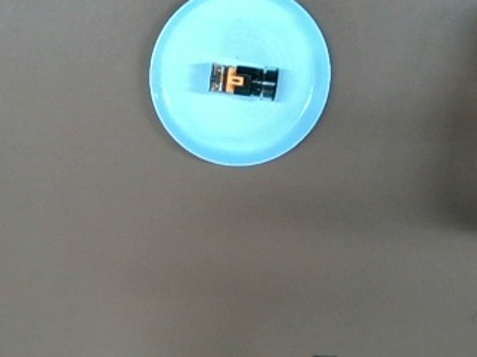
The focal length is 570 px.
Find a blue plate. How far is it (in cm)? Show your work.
Location: (241, 24)
Edge pixels: (175, 139), (304, 10)
Size in pixels = sqrt((304 - 175)^2 + (139 - 10)^2) = 182 px
Real size ≈ 18.6 cm
Distance from the camera = focal length * real size / size in pixels = 570 * 18.6 / 182 = 58.3 cm
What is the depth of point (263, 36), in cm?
58.8
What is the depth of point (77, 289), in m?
0.661
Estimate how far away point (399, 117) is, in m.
0.610
